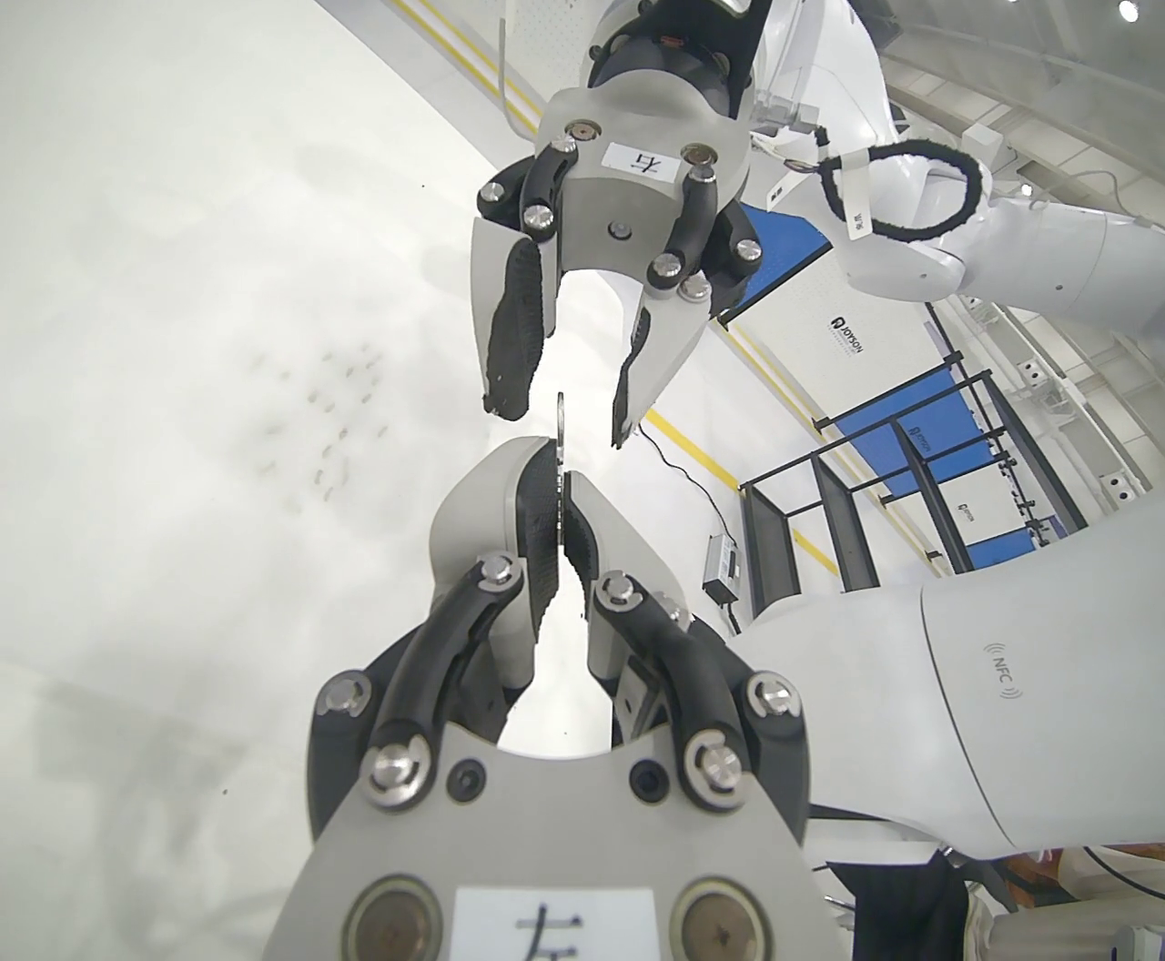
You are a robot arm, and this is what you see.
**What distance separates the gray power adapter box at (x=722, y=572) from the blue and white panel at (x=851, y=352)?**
2.696 m.

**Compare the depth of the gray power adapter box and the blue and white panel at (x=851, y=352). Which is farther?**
The blue and white panel.

